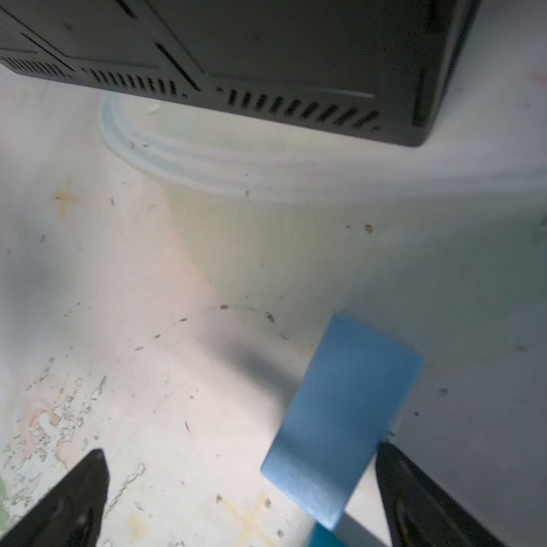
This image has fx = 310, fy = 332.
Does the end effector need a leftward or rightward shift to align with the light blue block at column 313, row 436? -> right
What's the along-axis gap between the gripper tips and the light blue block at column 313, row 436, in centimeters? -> 0.9 centimeters
